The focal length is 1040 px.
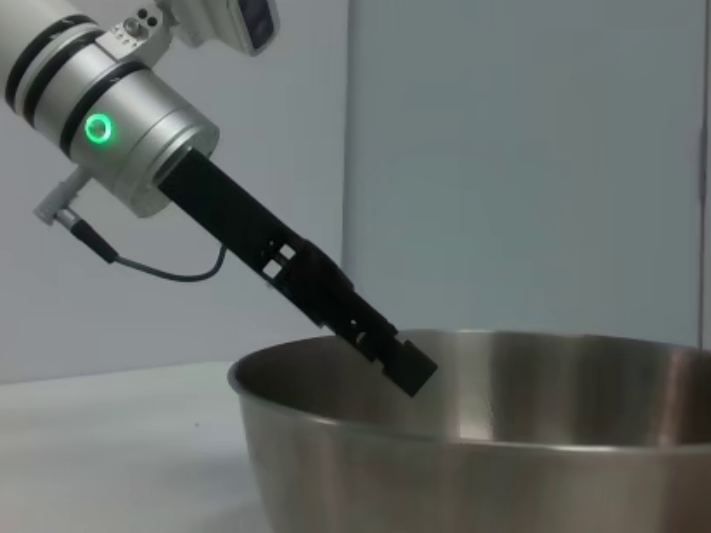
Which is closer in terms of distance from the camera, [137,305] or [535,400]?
[535,400]

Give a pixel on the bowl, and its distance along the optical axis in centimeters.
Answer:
(540, 502), 29.9 centimeters

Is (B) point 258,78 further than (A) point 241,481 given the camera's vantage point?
Yes

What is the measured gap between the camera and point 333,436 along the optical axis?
0.32m

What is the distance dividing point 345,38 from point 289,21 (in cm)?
6.5

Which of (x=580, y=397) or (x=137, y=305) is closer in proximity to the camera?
(x=580, y=397)

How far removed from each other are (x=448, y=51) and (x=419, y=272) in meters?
0.20

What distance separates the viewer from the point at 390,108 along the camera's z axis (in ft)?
3.15

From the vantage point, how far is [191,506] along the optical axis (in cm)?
52.7

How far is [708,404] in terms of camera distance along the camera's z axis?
430 millimetres

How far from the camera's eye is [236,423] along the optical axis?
2.330ft

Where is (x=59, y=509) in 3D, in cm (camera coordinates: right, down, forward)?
(-14.4, 11.8, 51.9)

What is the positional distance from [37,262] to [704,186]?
505 mm

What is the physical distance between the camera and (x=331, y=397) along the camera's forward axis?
0.46 meters

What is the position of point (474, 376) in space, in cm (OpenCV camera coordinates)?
(5.5, 5.1, 48.5)

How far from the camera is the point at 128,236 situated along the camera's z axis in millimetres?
875

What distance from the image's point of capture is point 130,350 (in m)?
0.89

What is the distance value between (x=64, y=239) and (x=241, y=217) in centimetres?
42.8
